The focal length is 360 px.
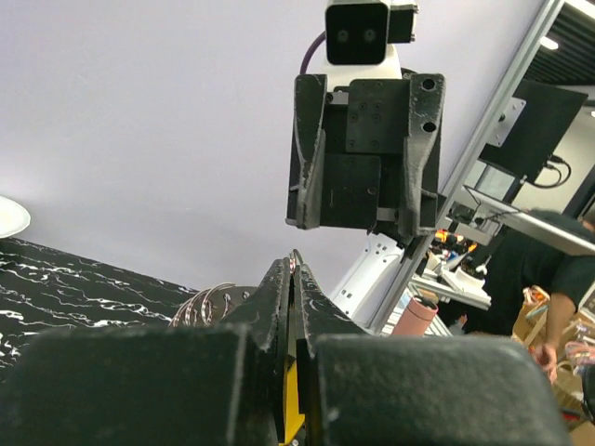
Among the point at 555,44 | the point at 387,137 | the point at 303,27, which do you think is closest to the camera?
the point at 387,137

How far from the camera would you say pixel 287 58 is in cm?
68.6

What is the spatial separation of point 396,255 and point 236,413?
56.3 centimetres

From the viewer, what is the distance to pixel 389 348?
0.112 ft

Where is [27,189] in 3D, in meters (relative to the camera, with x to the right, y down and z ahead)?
(-0.556, -0.077, 0.735)

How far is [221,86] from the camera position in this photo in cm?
69.5

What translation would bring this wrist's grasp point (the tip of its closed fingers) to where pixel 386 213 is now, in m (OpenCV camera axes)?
(0.061, -0.028, 0.097)

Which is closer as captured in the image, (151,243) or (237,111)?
(237,111)

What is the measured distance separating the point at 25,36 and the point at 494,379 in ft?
2.835

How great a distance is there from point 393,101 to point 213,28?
550 mm

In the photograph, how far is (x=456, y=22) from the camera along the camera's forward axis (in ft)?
2.243

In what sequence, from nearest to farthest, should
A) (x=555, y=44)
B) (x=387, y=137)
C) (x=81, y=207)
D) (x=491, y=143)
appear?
(x=387, y=137)
(x=81, y=207)
(x=491, y=143)
(x=555, y=44)

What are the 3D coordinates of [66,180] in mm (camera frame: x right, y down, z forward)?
(-476, -94, 736)

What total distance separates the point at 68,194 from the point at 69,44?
289 mm

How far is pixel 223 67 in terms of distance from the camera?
26.86 inches

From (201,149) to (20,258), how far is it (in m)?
0.386

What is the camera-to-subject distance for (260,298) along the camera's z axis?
0.100 m

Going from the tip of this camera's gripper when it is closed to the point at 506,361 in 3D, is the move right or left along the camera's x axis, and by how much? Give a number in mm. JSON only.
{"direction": "right", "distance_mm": 21}

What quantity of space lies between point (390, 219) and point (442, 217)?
2.061 feet

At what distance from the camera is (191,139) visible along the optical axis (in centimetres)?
72.7

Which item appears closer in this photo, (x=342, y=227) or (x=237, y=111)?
(x=342, y=227)

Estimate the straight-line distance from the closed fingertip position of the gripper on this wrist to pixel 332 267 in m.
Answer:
0.721

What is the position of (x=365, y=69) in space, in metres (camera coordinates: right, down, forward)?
(0.048, -0.112, 0.256)

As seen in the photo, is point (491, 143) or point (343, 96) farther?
point (491, 143)

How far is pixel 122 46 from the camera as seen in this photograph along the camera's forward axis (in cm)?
65.6

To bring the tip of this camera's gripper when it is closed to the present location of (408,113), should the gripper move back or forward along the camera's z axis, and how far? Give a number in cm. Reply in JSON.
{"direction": "forward", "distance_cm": 6.8}

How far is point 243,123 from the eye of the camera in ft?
2.373
